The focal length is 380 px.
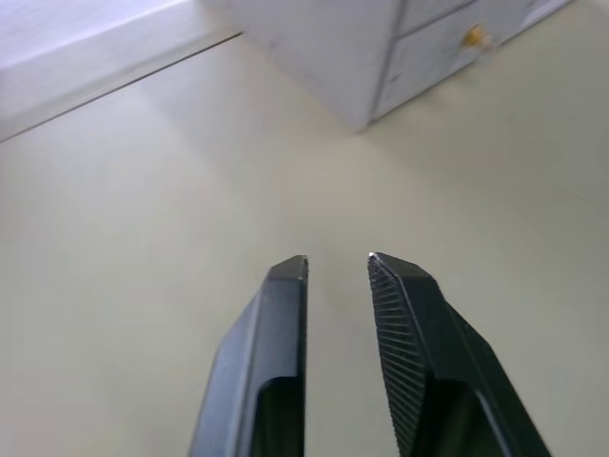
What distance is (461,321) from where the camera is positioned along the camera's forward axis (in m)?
0.067

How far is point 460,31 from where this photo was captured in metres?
0.209

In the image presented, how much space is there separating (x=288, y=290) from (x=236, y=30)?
10.12 inches

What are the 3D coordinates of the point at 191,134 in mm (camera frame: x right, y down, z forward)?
(-67, -56, 227)

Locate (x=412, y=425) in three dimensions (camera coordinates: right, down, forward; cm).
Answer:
(1.8, 3.3, 6.2)

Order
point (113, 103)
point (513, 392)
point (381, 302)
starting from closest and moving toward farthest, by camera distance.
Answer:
1. point (513, 392)
2. point (381, 302)
3. point (113, 103)

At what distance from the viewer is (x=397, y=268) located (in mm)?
82

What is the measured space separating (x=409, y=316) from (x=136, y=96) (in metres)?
0.239

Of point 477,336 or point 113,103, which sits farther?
point 113,103

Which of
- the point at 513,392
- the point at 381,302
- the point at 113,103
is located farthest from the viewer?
the point at 113,103

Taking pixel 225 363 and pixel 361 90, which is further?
pixel 361 90

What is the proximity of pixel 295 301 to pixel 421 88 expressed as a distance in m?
0.211

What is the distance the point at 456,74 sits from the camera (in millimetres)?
261

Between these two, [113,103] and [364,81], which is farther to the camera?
[113,103]

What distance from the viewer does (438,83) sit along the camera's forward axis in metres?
0.254

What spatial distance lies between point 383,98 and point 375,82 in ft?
0.076

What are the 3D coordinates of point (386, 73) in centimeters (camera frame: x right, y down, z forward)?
(4.3, -7.7, 18.8)

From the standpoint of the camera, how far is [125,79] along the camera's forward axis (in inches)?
9.84

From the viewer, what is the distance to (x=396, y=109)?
0.239 metres

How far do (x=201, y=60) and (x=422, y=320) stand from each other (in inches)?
9.93

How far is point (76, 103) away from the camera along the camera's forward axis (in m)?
0.239

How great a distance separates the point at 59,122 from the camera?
0.231 metres
